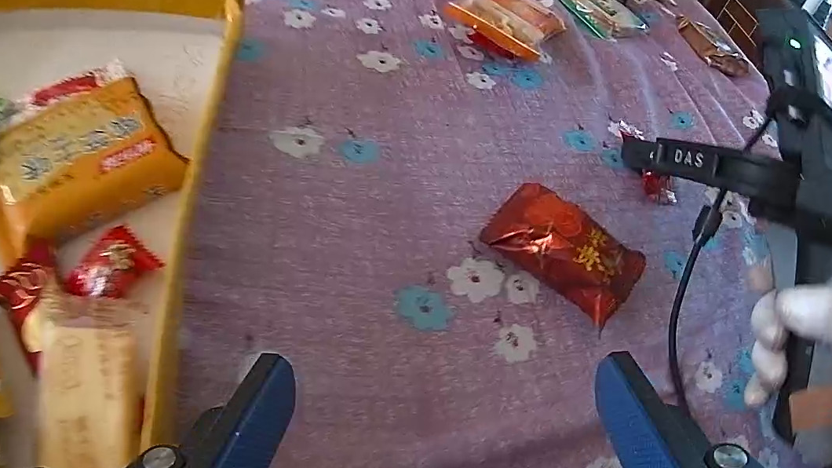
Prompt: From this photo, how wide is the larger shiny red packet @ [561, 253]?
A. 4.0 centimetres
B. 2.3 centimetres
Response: A

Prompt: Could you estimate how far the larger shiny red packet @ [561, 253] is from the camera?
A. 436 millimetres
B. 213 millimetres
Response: B

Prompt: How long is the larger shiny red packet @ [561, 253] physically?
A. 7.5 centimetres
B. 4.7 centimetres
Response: A

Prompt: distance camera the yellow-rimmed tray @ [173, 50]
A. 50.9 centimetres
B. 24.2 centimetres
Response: B

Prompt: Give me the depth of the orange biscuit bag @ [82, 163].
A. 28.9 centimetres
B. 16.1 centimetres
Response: B

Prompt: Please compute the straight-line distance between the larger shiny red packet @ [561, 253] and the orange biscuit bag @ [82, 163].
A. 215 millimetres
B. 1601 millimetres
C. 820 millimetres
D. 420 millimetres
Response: A

